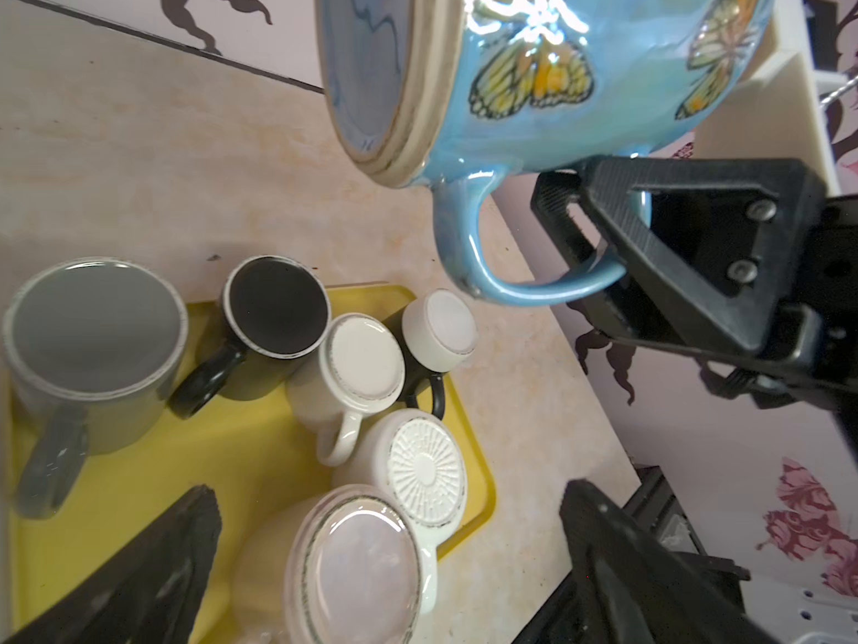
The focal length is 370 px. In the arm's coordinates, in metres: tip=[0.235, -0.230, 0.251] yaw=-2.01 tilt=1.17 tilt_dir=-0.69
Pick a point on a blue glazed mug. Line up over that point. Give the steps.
Blue glazed mug: at (483, 81)
Spot straight below the gripper: (209, 564)
Error right in the image ≈ -0.015 m (measured parallel to the ground, though from here the point appears right of the landing spot)
Error up in the image ≈ 0.070 m
Image right, in the arm's axes = (cos(yaw), sin(yaw)) = (cos(-2.01), sin(-2.01)) = (-0.425, -0.905)
Image up, in the arm's axes = (-sin(yaw), cos(yaw)) = (0.905, -0.425)
Move = error right × image right + error up × image up = -0.015 × (-0.425, -0.905) + 0.070 × (0.905, -0.425) = (0.070, -0.016) m
Target = tip + move = (0.235, -0.230) + (0.070, -0.016) = (0.305, -0.246) m
Distance to move = √(0.070² + (-0.016)²) = 0.072 m
Lined up before the move (within 0.02 m)? 0.072 ≥ 0.02, so no
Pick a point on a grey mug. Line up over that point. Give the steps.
Grey mug: at (97, 318)
Spot straight below the gripper: (209, 564)
Error right in the image ≈ -0.099 m
Error up in the image ≈ 0.091 m
Image right, in the arm's axes = (cos(yaw), sin(yaw)) = (cos(-2.01), sin(-2.01)) = (-0.425, -0.905)
Image up, in the arm's axes = (-sin(yaw), cos(yaw)) = (0.905, -0.425)
Move = error right × image right + error up × image up = -0.099 × (-0.425, -0.905) + 0.091 × (0.905, -0.425) = (0.124, 0.051) m
Target = tip + move = (0.235, -0.230) + (0.124, 0.051) = (0.359, -0.179) m
Distance to move = √(0.124² + 0.051²) = 0.134 m
Lined up before the move (within 0.02 m)? 0.134 ≥ 0.02, so no
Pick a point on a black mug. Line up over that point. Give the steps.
Black mug: at (270, 327)
Spot straight below the gripper: (209, 564)
Error right in the image ≈ -0.010 m (measured parallel to the ground, though from here the point appears right of the landing spot)
Error up in the image ≈ 0.123 m
Image right, in the arm's axes = (cos(yaw), sin(yaw)) = (cos(-2.01), sin(-2.01)) = (-0.425, -0.905)
Image up, in the arm's axes = (-sin(yaw), cos(yaw)) = (0.905, -0.425)
Move = error right × image right + error up × image up = -0.010 × (-0.425, -0.905) + 0.123 × (0.905, -0.425) = (0.116, -0.043) m
Target = tip + move = (0.235, -0.230) + (0.116, -0.043) = (0.351, -0.273) m
Distance to move = √(0.116² + (-0.043)²) = 0.124 m
Lined up before the move (within 0.02 m)? 0.124 ≥ 0.02, so no
